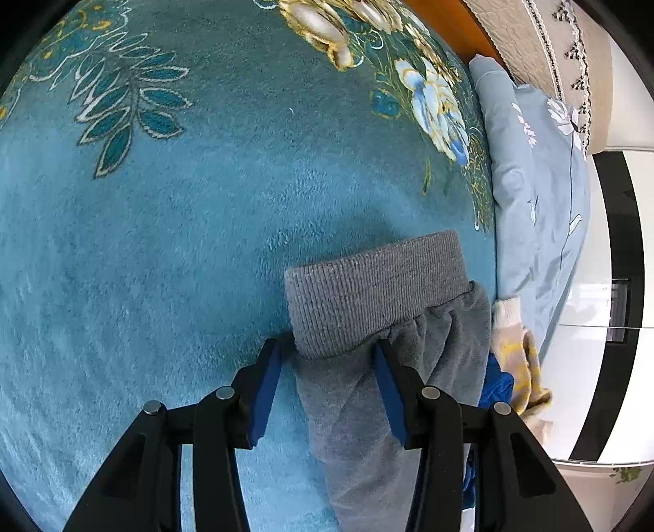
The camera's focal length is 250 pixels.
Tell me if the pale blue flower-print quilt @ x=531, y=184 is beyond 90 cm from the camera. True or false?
false

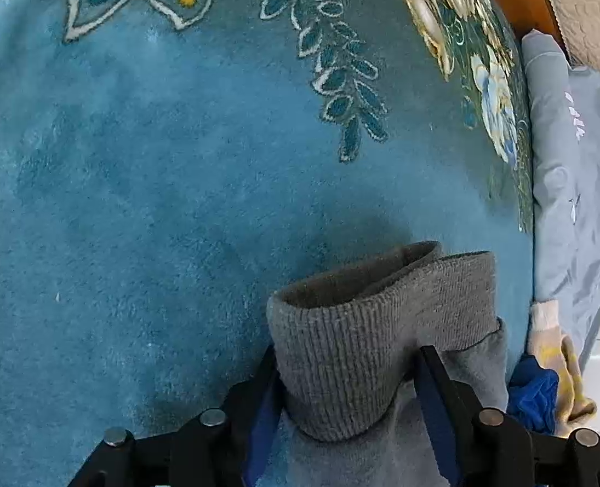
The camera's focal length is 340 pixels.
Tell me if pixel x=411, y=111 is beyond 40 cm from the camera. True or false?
false

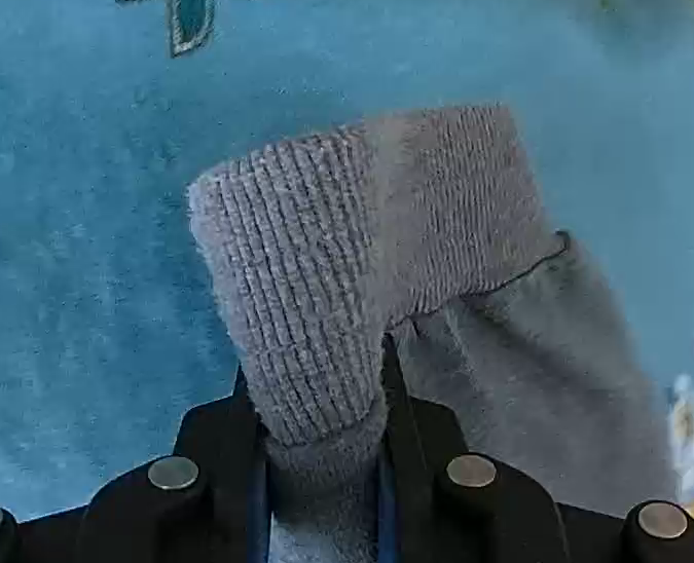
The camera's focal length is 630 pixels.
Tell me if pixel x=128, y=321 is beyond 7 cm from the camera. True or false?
true

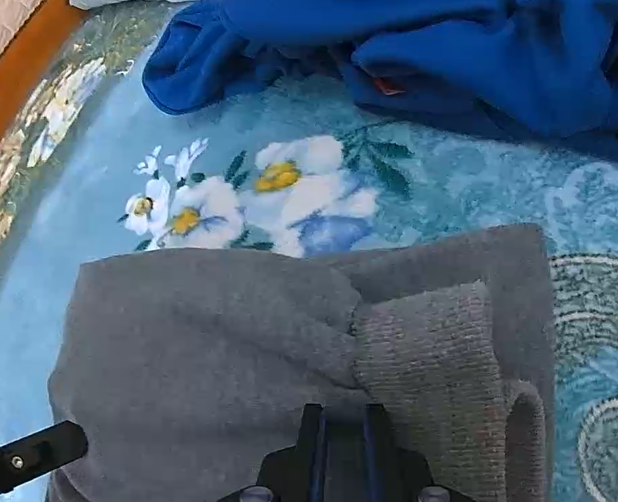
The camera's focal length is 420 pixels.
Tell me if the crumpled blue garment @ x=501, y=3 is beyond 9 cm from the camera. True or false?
true

